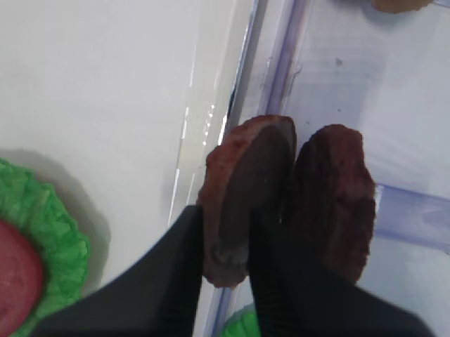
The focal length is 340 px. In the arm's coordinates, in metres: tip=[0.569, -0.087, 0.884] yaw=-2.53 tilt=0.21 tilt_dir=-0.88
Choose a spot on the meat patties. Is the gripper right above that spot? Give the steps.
Meat patties: at (247, 197)
Where the gripper would land: (226, 219)
Gap right in the picture ≈ 0.008 m
Gap up in the picture ≈ 0.005 m
Picture right, in the arm's axes = (cos(yaw), sin(yaw)) = (cos(-2.53), sin(-2.53)) = (-0.819, -0.574)
Picture up, in the arm's axes = (-sin(yaw), cos(yaw)) = (0.574, -0.819)
Move = gap right × picture right + gap up × picture up = 0.008 × (-0.819, -0.574) + 0.005 × (0.574, -0.819) = (-0.004, -0.009) m
New position = tip + move = (0.569, -0.087) + (-0.004, -0.009) = (0.565, -0.096) m
Distance to move = √((-0.004)² + (-0.009)²) = 0.010 m
Lined up (within 0.02 m)? 0.010 < 0.02, so yes
